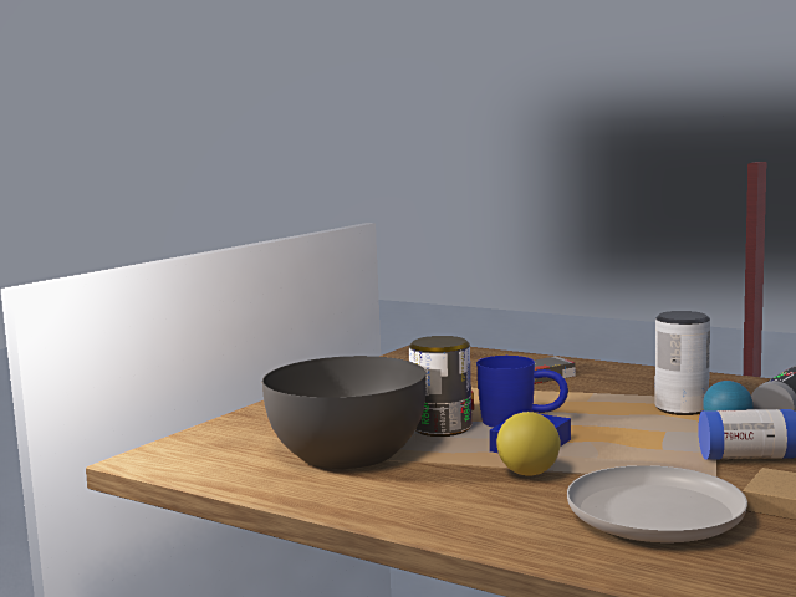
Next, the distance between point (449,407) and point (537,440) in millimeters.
roughly 184 mm
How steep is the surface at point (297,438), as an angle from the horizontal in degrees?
roughly 68 deg
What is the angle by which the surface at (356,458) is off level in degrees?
roughly 49 deg
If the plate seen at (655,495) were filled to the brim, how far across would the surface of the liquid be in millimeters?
roughly 161 mm
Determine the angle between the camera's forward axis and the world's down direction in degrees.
roughly 80 deg
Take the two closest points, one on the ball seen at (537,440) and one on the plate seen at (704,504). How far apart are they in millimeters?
roughly 46 mm
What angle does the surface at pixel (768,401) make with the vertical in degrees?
roughly 0 deg
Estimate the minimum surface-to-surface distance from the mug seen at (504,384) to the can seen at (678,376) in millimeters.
roughly 125 mm
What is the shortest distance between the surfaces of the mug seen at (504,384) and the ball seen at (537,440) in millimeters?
roughly 122 mm
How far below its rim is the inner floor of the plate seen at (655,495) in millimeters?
roughly 16 mm
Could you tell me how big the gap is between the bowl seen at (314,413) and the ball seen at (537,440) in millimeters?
roughly 96 mm
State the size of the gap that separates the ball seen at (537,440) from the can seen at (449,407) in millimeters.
roughly 120 mm
